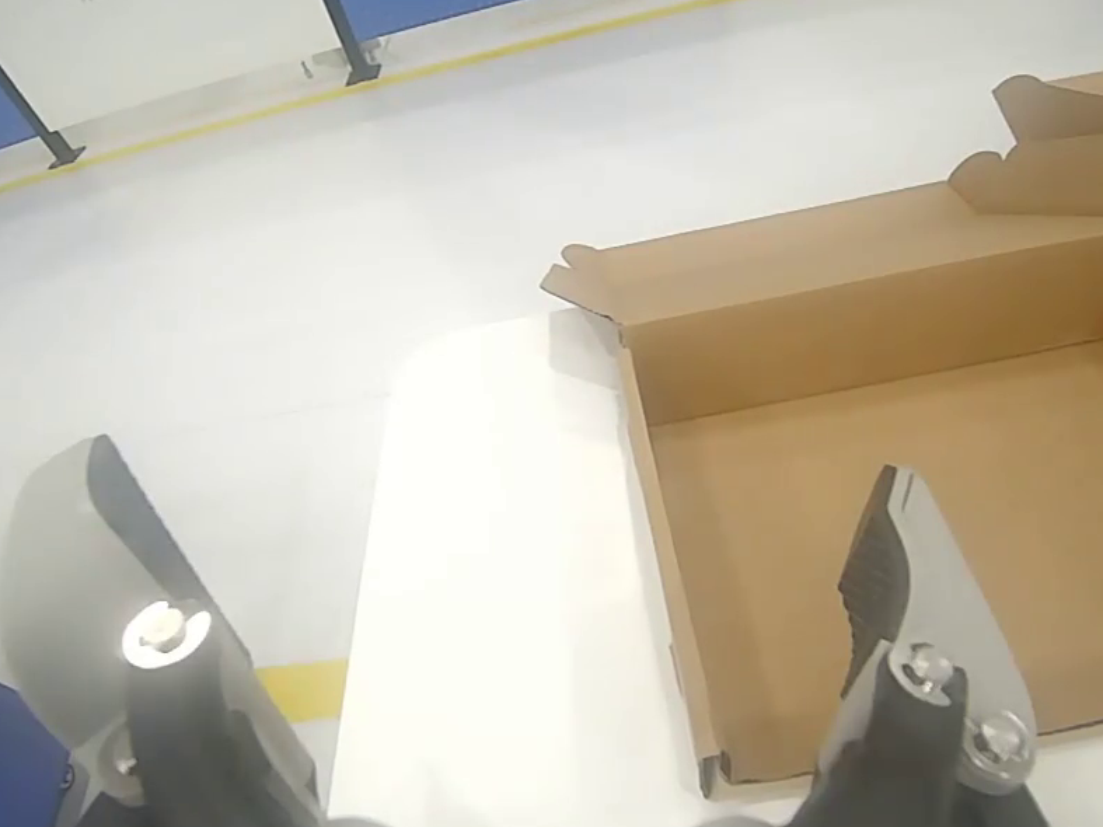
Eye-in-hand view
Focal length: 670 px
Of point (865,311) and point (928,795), point (928,795) is higher.
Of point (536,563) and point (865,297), point (536,563) is lower.
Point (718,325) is 2.4in above the table.
